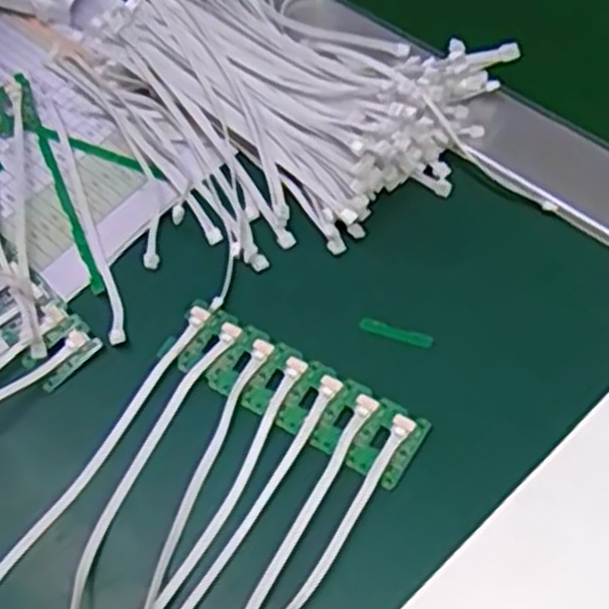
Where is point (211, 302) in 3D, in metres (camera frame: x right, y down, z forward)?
(-0.041, -0.001, 0.372)

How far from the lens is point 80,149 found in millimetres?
423

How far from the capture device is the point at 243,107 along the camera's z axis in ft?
1.320

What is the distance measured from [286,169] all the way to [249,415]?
0.116m

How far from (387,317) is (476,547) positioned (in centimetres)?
10.0

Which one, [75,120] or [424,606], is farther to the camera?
[75,120]

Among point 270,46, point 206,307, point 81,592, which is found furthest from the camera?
point 270,46

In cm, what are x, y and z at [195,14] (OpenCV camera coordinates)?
(-5.5, -14.3, 43.1)

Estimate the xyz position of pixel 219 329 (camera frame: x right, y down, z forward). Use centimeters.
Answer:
(-3.6, 1.1, 36.6)

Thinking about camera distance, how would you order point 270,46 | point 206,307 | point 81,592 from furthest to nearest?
1. point 270,46
2. point 206,307
3. point 81,592

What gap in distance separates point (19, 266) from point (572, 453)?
0.799ft

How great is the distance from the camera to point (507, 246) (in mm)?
387

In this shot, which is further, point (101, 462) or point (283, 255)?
point (283, 255)

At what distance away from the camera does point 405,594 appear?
314 millimetres

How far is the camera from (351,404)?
0.346 metres

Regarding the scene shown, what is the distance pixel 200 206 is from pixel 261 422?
0.109 meters

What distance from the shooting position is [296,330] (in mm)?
364

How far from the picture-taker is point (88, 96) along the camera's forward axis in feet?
1.441

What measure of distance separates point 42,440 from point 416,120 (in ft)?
0.689

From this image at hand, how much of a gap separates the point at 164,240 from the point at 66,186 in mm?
63

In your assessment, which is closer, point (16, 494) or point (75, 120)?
point (16, 494)

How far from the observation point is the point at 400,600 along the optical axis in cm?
31.3

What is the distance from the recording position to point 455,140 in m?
0.407
